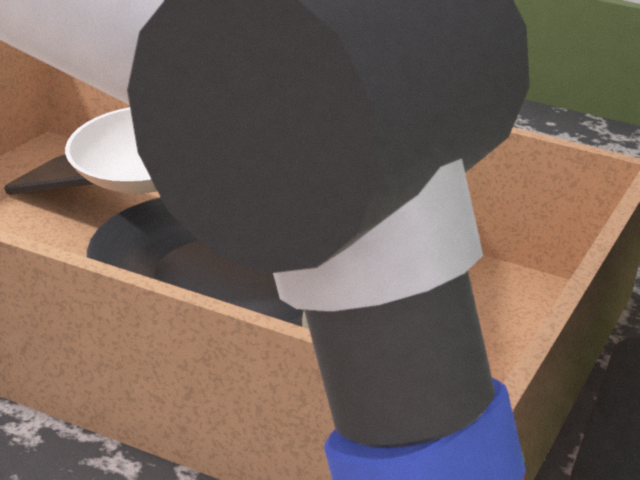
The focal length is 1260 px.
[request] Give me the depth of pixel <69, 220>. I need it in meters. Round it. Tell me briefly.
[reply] 1.08 m.
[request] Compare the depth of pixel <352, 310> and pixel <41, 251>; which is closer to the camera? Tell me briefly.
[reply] It's pixel <352, 310>.
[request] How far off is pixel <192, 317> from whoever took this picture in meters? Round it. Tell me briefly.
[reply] Somewhere near 0.75 m.
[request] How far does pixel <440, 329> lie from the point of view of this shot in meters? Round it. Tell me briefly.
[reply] Depth: 0.44 m.
